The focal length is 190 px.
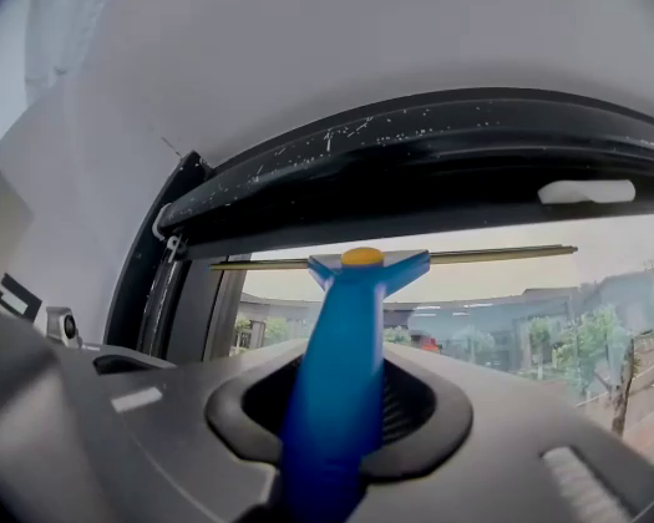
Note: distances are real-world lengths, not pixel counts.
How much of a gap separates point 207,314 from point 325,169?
0.811 ft

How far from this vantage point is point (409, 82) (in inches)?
5.09

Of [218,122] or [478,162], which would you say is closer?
[478,162]

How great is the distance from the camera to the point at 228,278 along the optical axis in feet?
0.89

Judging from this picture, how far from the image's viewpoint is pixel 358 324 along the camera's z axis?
8.2 cm

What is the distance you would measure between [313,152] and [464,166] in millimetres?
84

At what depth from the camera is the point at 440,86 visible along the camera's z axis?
123mm

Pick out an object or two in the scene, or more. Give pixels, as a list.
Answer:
- blue handle [338, 396]
- thin blade [476, 255]

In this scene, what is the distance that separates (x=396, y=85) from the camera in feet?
0.44

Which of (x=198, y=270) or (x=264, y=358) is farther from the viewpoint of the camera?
(x=198, y=270)

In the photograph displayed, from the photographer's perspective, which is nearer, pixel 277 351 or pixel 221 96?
pixel 277 351

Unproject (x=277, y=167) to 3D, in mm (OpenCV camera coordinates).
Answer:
(-32, -59, 109)

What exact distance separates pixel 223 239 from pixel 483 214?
0.19 m

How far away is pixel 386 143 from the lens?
81 millimetres

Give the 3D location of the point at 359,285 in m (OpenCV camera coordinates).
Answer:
(0.017, 0.013, 0.096)

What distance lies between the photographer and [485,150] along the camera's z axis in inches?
2.56

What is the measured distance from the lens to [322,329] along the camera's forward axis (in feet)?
0.28

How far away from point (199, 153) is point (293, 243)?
26.9cm
